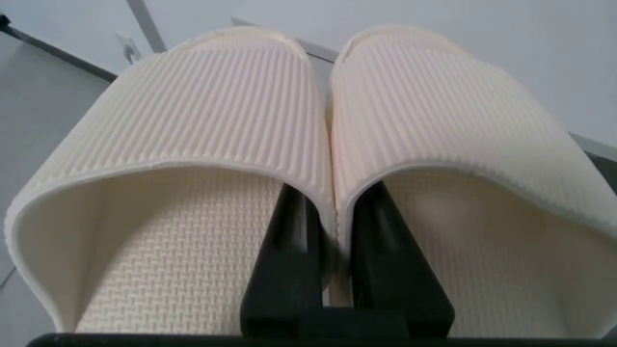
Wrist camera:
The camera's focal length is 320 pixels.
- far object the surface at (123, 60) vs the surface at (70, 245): the surface at (123, 60)
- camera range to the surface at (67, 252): 15.0 centimeters
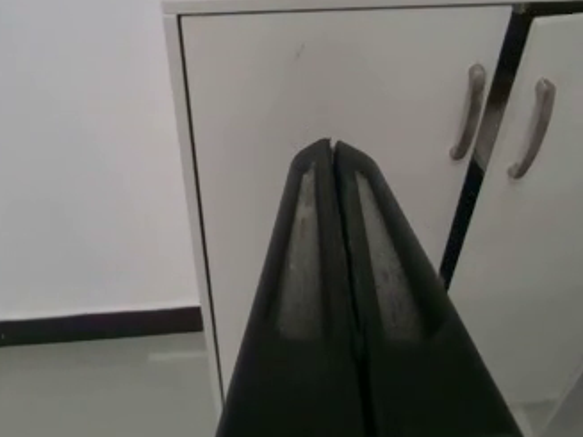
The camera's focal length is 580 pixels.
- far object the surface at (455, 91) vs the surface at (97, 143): the surface at (97, 143)
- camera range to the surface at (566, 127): 54.6 centimeters
